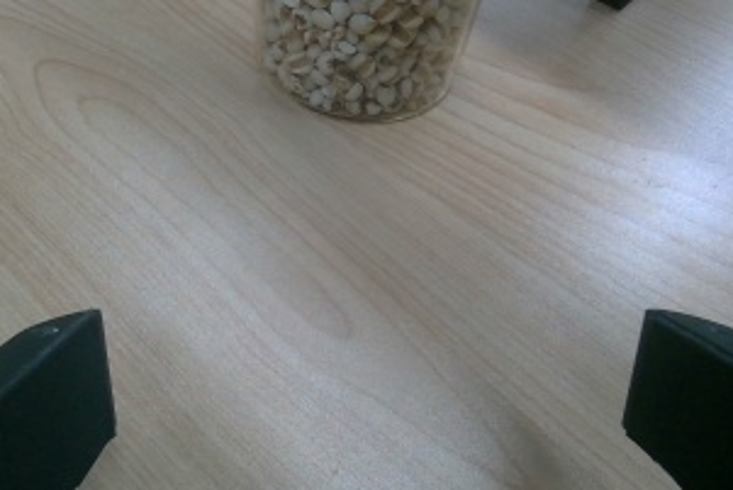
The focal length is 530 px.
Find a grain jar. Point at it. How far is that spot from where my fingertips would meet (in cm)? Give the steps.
Where the fingertips would meet: pixel (365, 323), depth ≈ 11.2 cm
Grain jar: pixel (368, 57), depth ≈ 14.1 cm
Forward = object depth − fingertip depth = 14.1 − 11.2 = 2.9 cm
Right of the fingertips ≈ 0.3 cm
Down from the fingertips ≈ -6.9 cm
Straight-line distance = √(forward² + right² + down²) = √(2.9² + 0.3² + (-6.9)²) = 7.5 cm
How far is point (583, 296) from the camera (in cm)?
13.2
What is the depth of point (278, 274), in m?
0.129
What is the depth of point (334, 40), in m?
0.139
